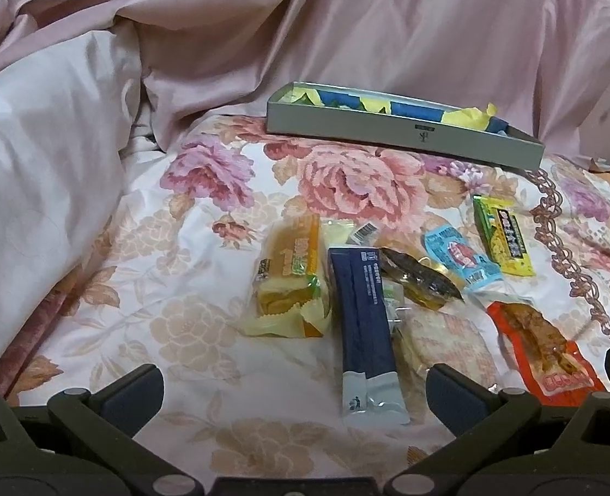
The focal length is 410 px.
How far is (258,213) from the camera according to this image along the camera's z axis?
0.44 metres

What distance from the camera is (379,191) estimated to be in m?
0.46

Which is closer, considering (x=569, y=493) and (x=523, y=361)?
(x=569, y=493)

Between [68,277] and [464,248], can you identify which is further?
[464,248]

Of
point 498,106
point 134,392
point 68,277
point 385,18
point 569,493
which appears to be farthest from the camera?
point 498,106

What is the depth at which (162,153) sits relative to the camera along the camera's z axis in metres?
0.50

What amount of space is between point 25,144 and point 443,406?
1.005ft

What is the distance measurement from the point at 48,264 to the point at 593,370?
0.44 metres

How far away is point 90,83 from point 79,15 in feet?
0.38

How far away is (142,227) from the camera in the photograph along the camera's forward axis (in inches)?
15.96

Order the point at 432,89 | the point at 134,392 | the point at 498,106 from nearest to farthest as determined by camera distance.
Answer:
the point at 134,392 < the point at 432,89 < the point at 498,106

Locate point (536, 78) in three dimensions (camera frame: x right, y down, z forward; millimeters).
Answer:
(514, -382, 746)

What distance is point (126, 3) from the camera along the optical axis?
1.145 feet

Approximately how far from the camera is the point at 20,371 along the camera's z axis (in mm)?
228

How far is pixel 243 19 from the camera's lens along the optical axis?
47.9 cm

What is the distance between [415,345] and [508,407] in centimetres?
21.0

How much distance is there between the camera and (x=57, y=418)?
0.07 meters

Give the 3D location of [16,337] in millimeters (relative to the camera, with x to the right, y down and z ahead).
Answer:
(-205, 61, 231)

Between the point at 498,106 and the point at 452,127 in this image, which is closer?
the point at 452,127

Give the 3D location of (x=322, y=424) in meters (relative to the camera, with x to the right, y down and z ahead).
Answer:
(0.011, 0.108, 0.234)

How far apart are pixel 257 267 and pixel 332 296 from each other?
3.17 inches

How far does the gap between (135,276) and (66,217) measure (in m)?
0.09

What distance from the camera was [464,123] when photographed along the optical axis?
652 mm
